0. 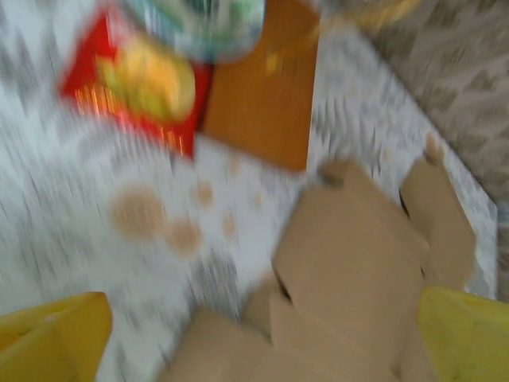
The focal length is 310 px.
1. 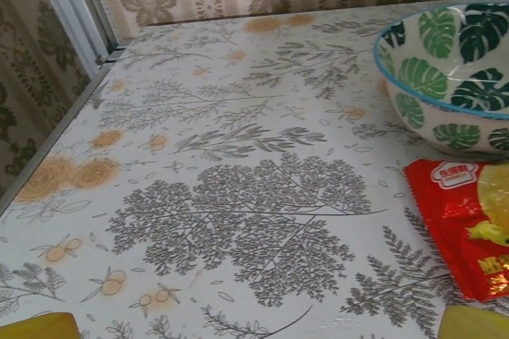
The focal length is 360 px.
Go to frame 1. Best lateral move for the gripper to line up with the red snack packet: right.
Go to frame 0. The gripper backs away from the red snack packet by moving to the right.
